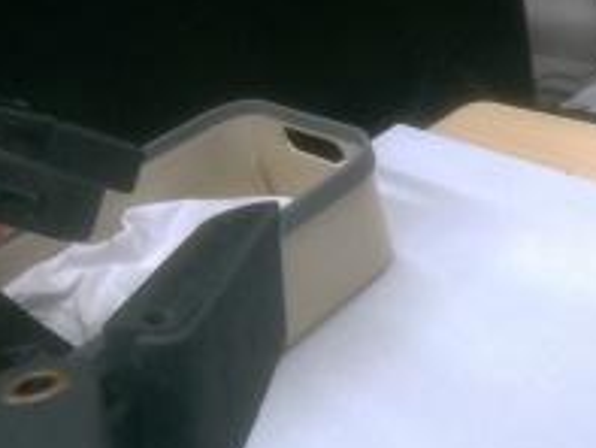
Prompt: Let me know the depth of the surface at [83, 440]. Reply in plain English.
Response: The depth of the surface at [83, 440] is 62 mm.

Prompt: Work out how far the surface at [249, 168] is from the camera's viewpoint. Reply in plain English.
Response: From where the picture was taken, the surface at [249, 168] is about 567 mm away.

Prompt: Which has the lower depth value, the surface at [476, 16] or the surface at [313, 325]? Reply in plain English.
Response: Between the surface at [476, 16] and the surface at [313, 325], the lens is nearest to the surface at [313, 325].

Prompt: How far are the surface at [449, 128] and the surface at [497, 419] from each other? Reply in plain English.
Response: Between the surface at [449, 128] and the surface at [497, 419], the distance is 365 mm.

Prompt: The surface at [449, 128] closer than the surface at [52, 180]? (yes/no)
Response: no

